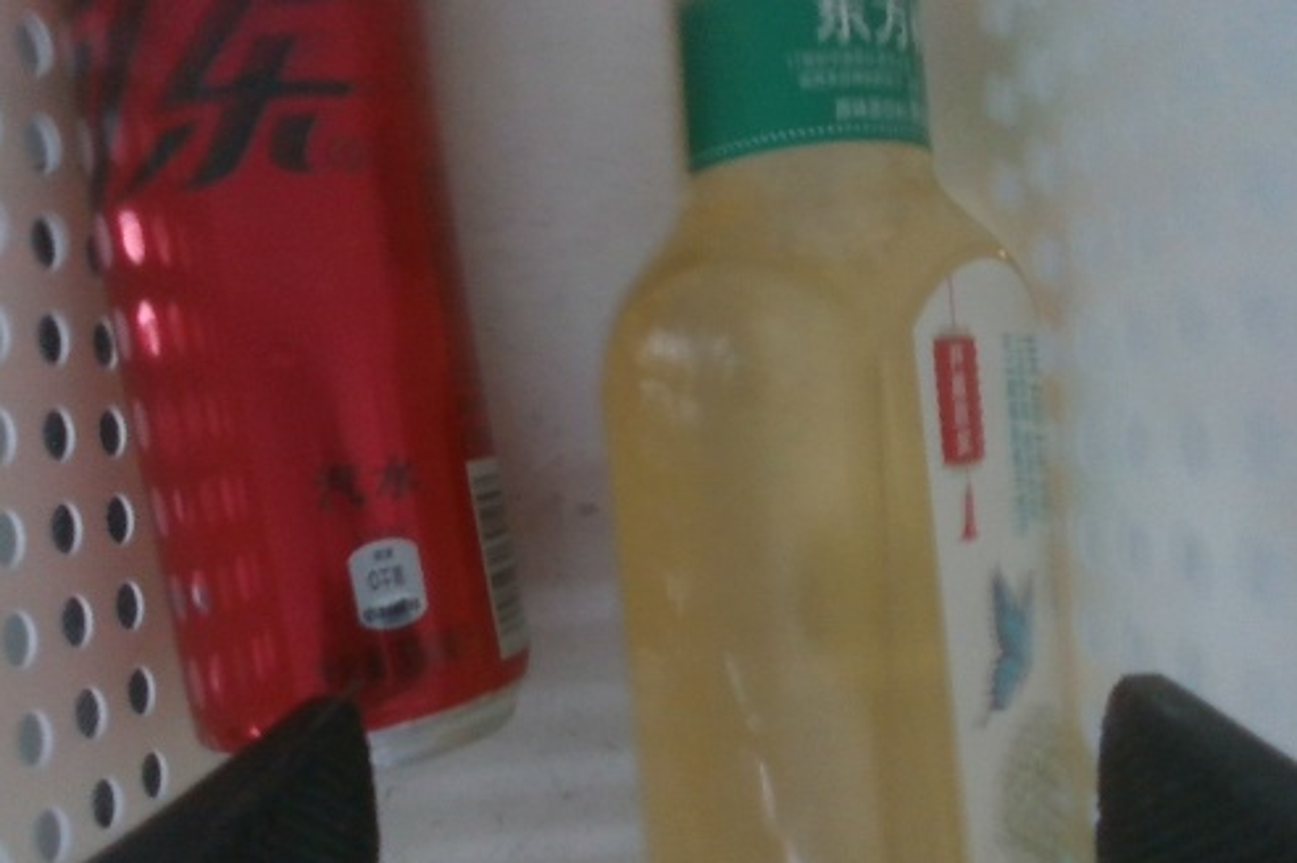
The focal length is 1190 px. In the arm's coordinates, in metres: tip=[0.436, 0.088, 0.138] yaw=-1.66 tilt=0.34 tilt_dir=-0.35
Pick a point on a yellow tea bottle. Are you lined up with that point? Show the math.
Yellow tea bottle: pixel (824, 527)
Where the gripper would land: (695, 686)
Error right in the picture ≈ 0.017 m
Error up in the picture ≈ 0.022 m
Picture right, in the arm's axes = (cos(yaw), sin(yaw)) = (cos(-1.66), sin(-1.66)) = (-0.089, -0.996)
Picture up, in the arm's axes = (-sin(yaw), cos(yaw)) = (0.996, -0.089)
Move = error right × picture right + error up × picture up = 0.017 × (-0.089, -0.996) + 0.022 × (0.996, -0.089) = (0.020, -0.019) m
Target = tip + move = (0.436, 0.088) + (0.020, -0.019) = (0.456, 0.069) m
Distance to move = √(0.020² + (-0.019)²) = 0.028 m
Lined up (within 0.02 m)? 0.028 ≥ 0.02, so no
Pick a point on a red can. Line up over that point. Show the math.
Red can: pixel (301, 369)
Where the gripper would land: (695, 686)
Error right in the picture ≈ -0.054 m
Error up in the picture ≈ 0.045 m
Picture right, in the arm's axes = (cos(yaw), sin(yaw)) = (cos(-1.66), sin(-1.66)) = (-0.089, -0.996)
Picture up, in the arm's axes = (-sin(yaw), cos(yaw)) = (0.996, -0.089)
Move = error right × picture right + error up × picture up = -0.054 × (-0.089, -0.996) + 0.045 × (0.996, -0.089) = (0.050, 0.050) m
Target = tip + move = (0.436, 0.088) + (0.050, 0.050) = (0.486, 0.138) m
Distance to move = √(0.050² + 0.050²) = 0.071 m
Already lined up (within 0.02 m)? 0.071 ≥ 0.02, so no
